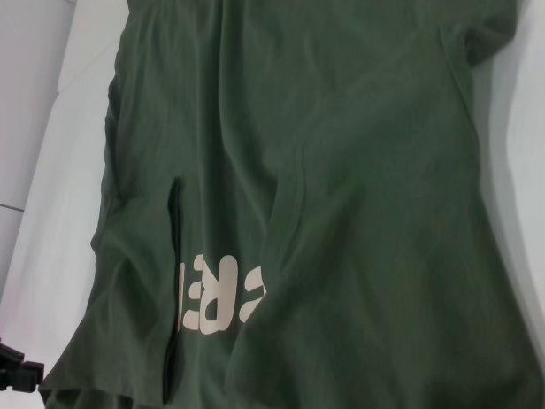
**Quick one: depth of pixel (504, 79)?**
Maybe 23.7 centimetres.

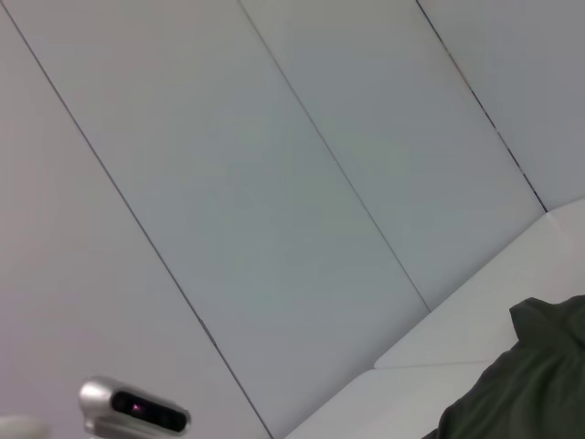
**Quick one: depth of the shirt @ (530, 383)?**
Maybe 55.6 centimetres.

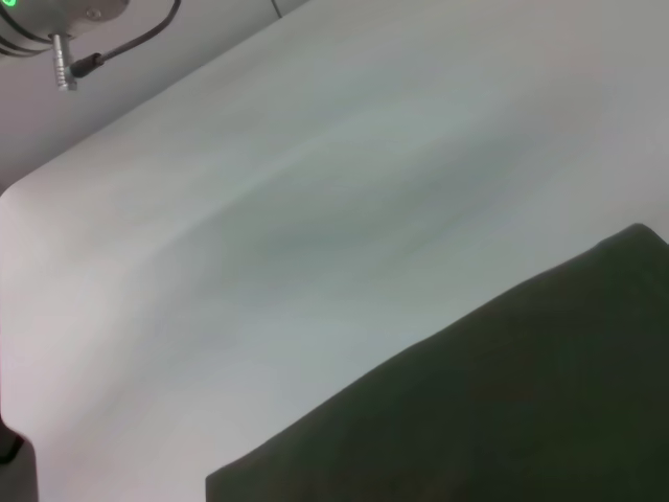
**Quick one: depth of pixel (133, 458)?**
Maybe 35.4 centimetres.

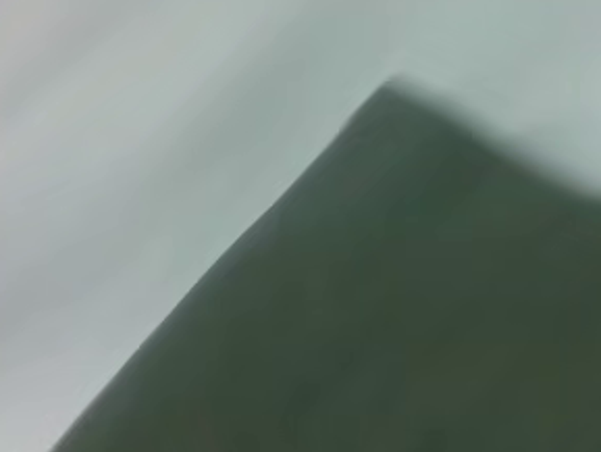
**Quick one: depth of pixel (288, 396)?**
Maybe 36.9 centimetres.

